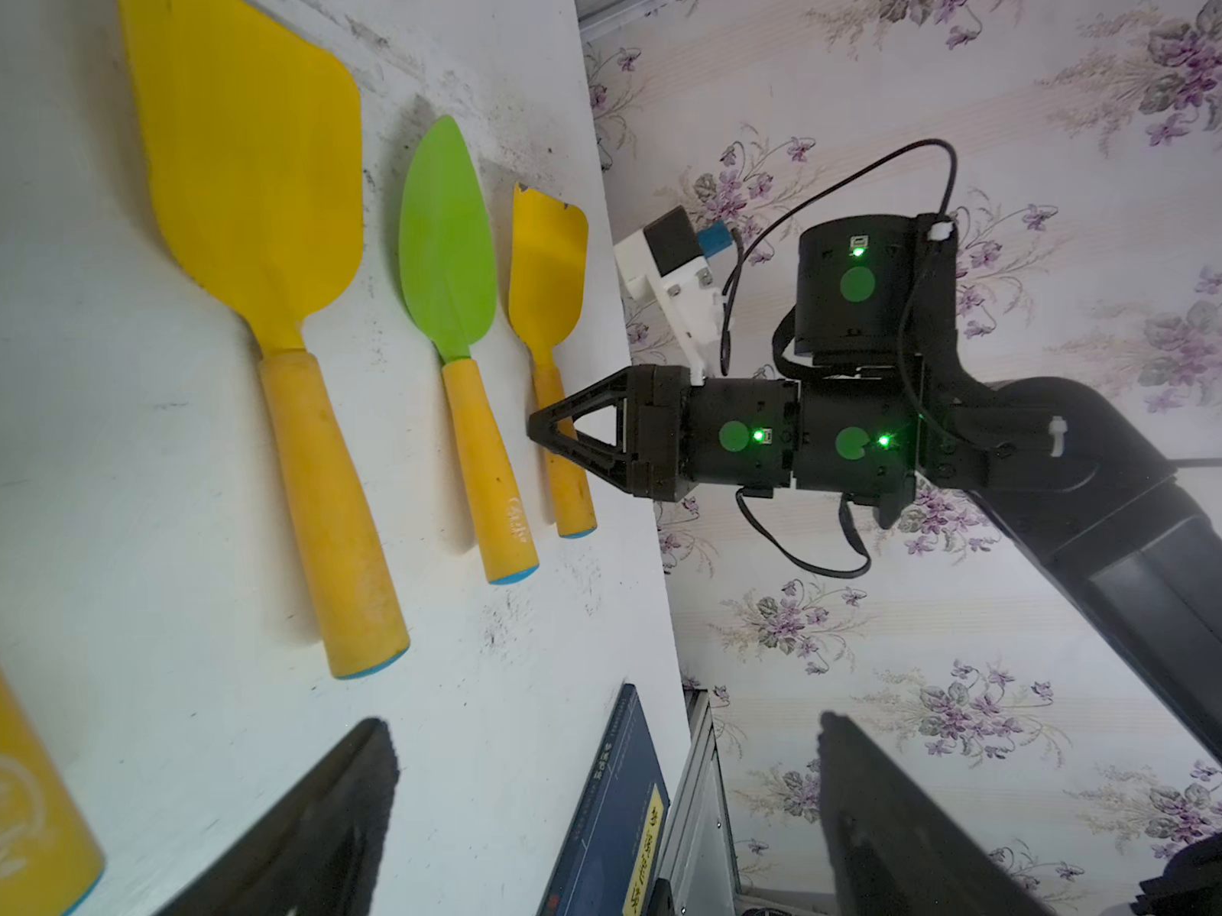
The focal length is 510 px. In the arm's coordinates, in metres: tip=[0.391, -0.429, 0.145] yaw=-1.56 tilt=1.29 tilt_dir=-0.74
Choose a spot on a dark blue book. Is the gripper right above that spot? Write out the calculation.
Dark blue book: pixel (615, 810)
Where the gripper would land: (183, 705)
Gap right in the image ≈ 0.290 m
Gap up in the image ≈ -0.096 m
Image right, in the arm's axes = (cos(yaw), sin(yaw)) = (cos(-1.56), sin(-1.56)) = (0.011, -1.000)
Image up, in the arm's axes = (-sin(yaw), cos(yaw)) = (1.000, 0.011)
Move = gap right × image right + gap up × image up = 0.290 × (0.011, -1.000) + (-0.096) × (1.000, 0.011) = (-0.093, -0.291) m
New position = tip + move = (0.391, -0.429) + (-0.093, -0.291) = (0.298, -0.720) m
Length of the move = √((-0.093)² + (-0.291)²) = 0.305 m
Lined up (within 0.02 m)? 0.305 ≥ 0.02, so no
